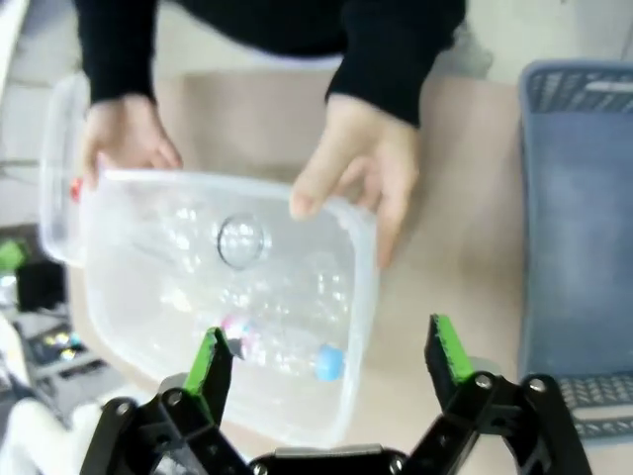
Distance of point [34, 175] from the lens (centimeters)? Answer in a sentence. Point [34, 175] appears at a camera distance of 206.6 cm.
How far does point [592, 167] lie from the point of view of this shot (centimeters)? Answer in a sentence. Point [592, 167] lies at roughly 28.4 cm from the camera.
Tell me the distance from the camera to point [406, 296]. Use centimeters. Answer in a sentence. The depth at point [406, 296] is 38.8 cm.
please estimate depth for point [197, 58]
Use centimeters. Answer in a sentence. The distance between the lens and point [197, 58] is 166.0 cm.
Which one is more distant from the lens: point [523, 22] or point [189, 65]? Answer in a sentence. Between point [189, 65] and point [523, 22], the one that lies farther from the camera is point [189, 65].
